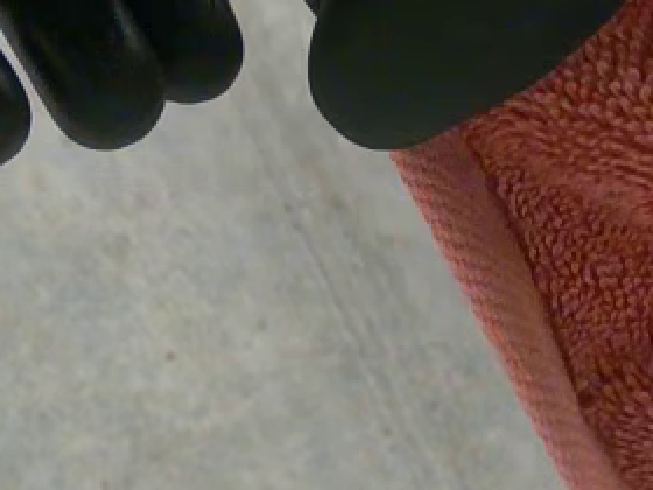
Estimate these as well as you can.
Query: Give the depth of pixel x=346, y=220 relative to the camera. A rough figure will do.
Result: 69 centimeters.
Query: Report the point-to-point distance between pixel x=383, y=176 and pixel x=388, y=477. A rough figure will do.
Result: 22 centimeters.
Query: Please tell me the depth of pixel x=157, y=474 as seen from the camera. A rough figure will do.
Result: 62 centimeters.
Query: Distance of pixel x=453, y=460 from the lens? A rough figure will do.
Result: 68 centimeters.
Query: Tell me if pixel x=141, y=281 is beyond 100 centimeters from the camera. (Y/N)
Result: N.
